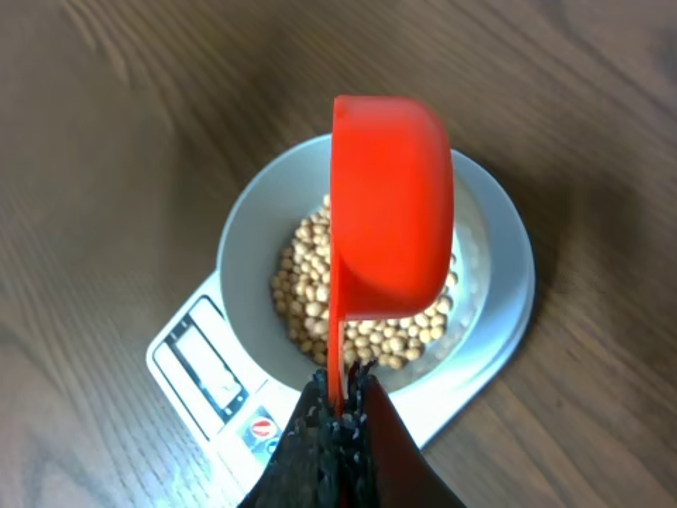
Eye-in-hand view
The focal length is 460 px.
quick check: the spot at pixel 289,304 or the spot at pixel 98,124 closer to cam?
A. the spot at pixel 289,304
B. the spot at pixel 98,124
Answer: A
quick check: the spot at pixel 109,160 or the spot at pixel 554,247 closer to cam?
A. the spot at pixel 554,247
B. the spot at pixel 109,160
Answer: A
quick check: the spot at pixel 662,33 or the spot at pixel 66,81 closer to cam?
A. the spot at pixel 662,33
B. the spot at pixel 66,81
Answer: A
Camera distance of the spot at pixel 570,433?
A. 23.2 cm
B. 40.4 cm
C. 122.7 cm
D. 70.4 cm
Answer: A
